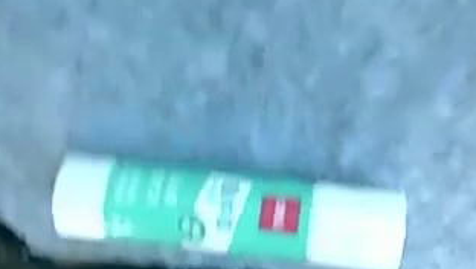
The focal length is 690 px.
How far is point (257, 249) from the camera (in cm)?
16.3
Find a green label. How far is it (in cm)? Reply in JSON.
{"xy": [229, 216], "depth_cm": 16.0}
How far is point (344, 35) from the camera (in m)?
0.149
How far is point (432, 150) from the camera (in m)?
0.163
